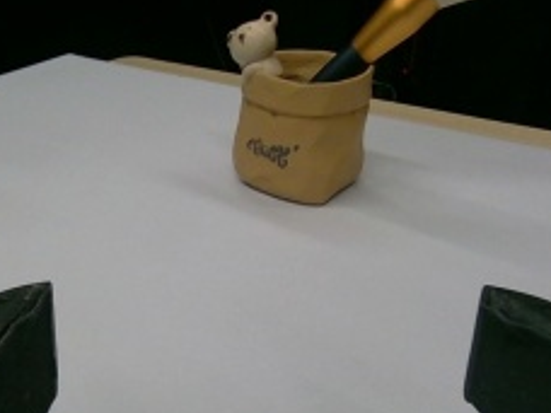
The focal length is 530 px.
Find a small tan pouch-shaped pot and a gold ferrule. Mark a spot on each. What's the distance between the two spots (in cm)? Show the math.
Small tan pouch-shaped pot: at (298, 148), depth ≈ 30.9 cm
Gold ferrule: at (407, 8), depth ≈ 28.4 cm
Difference across the image ≈ 9.0 cm
Depth difference = 30.9 − 28.4 = 2.5 cm
Total distance = √(difference across the image² + depth difference²) = √(9.0² + 2.5²) = 9.3 cm
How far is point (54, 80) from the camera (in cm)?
59.7
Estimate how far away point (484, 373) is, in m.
0.088
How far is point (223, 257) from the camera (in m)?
0.288
